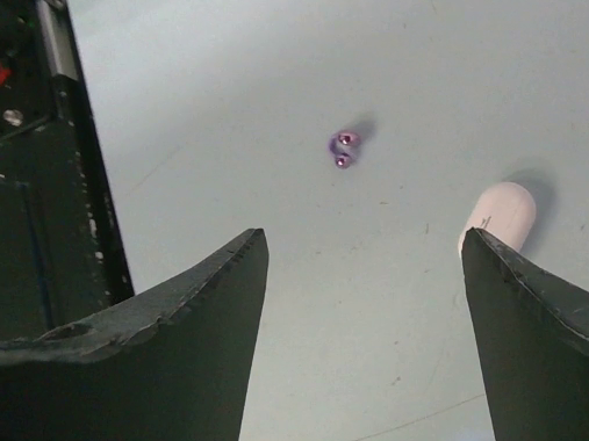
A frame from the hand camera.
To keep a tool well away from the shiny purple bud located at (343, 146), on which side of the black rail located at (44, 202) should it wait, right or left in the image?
Left
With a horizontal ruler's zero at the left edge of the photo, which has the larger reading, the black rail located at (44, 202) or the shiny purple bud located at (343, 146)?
The shiny purple bud
